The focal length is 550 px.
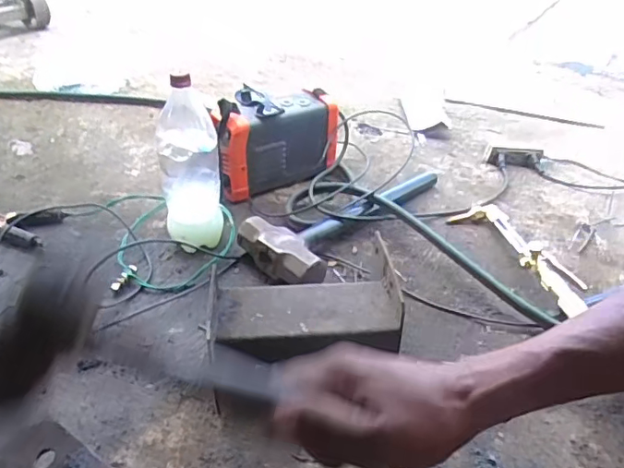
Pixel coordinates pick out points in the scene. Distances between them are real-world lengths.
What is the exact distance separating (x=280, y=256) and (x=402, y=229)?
0.836ft

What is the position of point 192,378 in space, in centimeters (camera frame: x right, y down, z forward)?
(-15.6, 18.9, 73.1)

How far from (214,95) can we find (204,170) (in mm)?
586

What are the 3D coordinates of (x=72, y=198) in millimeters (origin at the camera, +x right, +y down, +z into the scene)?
(-451, -69, 1057)

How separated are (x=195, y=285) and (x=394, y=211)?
0.363 meters

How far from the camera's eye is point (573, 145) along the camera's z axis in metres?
1.393

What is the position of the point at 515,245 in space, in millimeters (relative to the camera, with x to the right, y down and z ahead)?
(342, 18, 900)

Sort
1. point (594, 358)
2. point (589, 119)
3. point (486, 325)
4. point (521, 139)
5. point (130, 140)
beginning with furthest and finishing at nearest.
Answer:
point (589, 119) > point (521, 139) > point (130, 140) > point (486, 325) > point (594, 358)

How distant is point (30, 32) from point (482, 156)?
139.9 centimetres

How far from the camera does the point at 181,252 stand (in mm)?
923

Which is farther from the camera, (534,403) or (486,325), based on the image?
(486,325)

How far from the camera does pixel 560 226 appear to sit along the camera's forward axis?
98.9 centimetres

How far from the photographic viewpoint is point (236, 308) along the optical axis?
0.708 m

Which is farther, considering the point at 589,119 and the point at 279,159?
the point at 589,119

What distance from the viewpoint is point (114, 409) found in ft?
2.282

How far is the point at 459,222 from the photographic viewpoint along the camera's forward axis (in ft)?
3.284

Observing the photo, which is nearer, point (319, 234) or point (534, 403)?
point (534, 403)

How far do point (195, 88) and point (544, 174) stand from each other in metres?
0.906

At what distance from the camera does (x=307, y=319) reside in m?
0.685

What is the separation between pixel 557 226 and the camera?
0.989m

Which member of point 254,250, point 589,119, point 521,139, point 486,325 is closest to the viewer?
point 486,325

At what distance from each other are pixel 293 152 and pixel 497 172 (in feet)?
1.479

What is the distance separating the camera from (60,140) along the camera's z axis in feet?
3.981
